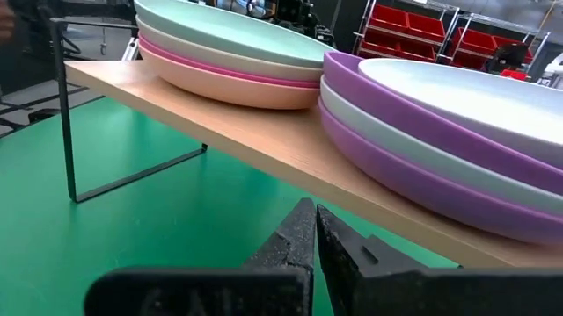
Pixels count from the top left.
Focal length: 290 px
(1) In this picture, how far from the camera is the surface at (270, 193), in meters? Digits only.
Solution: 0.39
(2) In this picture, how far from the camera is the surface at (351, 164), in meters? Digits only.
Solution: 0.17
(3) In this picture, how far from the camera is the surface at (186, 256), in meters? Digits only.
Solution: 0.26
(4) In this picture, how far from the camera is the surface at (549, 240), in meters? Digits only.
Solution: 0.12
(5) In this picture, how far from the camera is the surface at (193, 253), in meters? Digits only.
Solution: 0.26
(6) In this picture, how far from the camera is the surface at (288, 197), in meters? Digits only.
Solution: 0.39
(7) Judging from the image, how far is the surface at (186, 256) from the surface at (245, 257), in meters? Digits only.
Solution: 0.05
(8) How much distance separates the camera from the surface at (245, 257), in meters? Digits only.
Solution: 0.27
